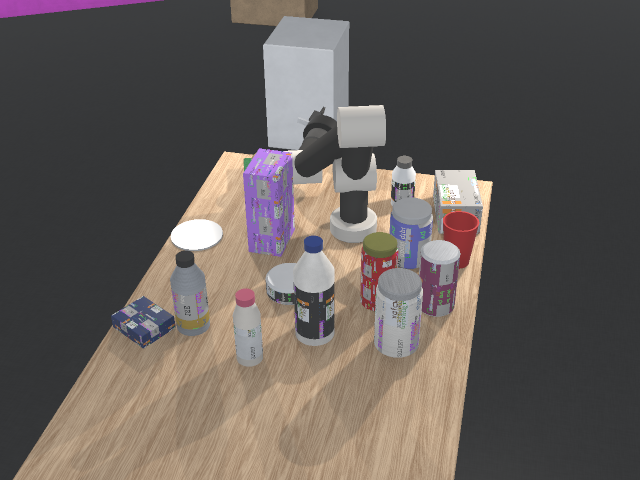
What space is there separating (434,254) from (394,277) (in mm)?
108

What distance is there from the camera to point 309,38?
3.145m

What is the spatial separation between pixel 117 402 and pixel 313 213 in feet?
1.955

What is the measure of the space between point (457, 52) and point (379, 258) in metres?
2.905

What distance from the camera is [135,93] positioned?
376.3 centimetres

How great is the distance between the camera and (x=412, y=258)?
1.547 m

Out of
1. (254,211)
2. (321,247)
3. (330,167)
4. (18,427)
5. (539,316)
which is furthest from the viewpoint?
(539,316)

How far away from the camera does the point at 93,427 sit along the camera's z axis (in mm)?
1265

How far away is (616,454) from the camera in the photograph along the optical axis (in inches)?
82.93

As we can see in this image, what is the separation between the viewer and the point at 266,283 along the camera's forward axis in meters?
1.492

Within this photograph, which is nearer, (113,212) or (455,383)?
(455,383)

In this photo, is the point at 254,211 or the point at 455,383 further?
the point at 254,211

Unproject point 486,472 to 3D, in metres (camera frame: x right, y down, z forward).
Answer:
(0.408, 0.569, 2.066)

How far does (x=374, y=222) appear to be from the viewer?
5.364ft

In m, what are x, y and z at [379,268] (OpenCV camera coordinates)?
(0.099, 0.048, 1.408)

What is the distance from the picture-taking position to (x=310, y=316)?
1.366 metres

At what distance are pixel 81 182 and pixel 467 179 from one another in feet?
6.207

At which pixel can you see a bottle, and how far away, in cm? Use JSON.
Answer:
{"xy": [247, 329], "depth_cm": 131.9}

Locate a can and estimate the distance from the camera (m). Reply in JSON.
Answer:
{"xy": [439, 277], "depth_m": 1.404}
